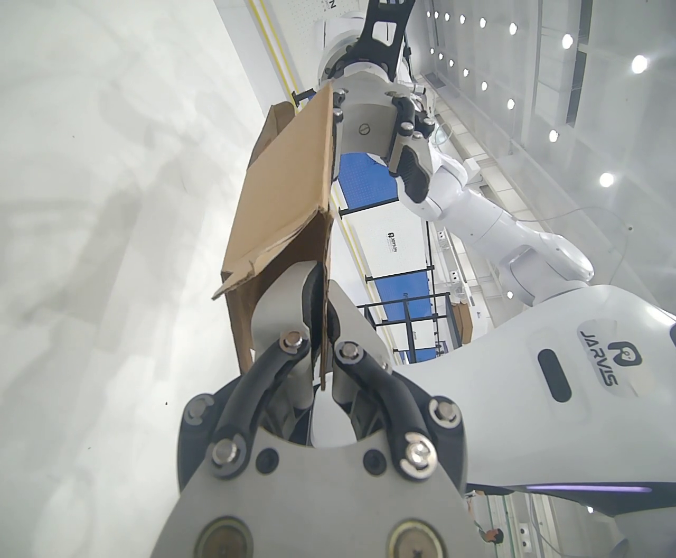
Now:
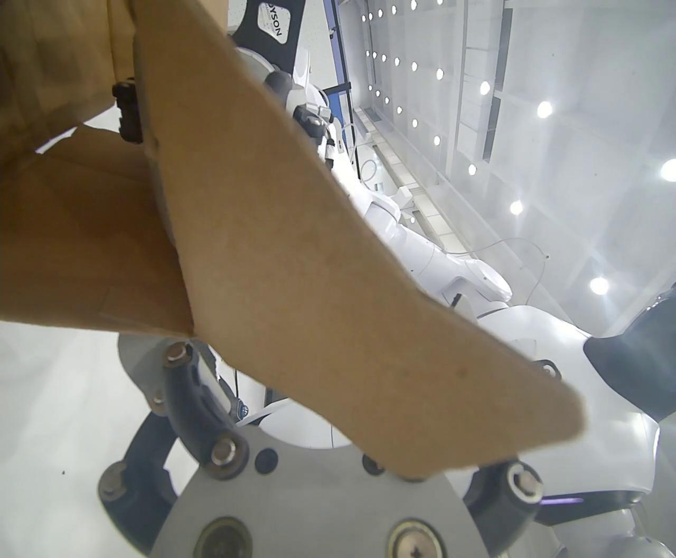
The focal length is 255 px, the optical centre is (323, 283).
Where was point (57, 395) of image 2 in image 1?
[161, 341]
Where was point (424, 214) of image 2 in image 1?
[494, 189]
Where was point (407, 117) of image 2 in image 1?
[476, 80]
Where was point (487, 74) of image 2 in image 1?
[570, 26]
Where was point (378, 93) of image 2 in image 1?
[441, 56]
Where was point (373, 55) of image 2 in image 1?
[434, 15]
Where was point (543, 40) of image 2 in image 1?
out of view
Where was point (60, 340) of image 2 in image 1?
[163, 297]
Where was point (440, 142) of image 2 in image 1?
[514, 106]
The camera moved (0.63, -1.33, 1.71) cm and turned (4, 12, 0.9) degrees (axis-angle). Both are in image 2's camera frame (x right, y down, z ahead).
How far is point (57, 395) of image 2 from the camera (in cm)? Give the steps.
Match in image 1: (161, 341)
Lens distortion: too large to triangulate
Estimated depth ≈ 18.2 cm
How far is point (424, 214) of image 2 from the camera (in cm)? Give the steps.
Match in image 1: (494, 189)
Lens distortion: small
With the camera's turn undone = (494, 189) rotated by (-4, -12, -0.9) degrees = (421, 215)
Disparity in x = 421 - 424 = -3 px, too small to triangulate
Estimated depth ≈ 581.4 cm
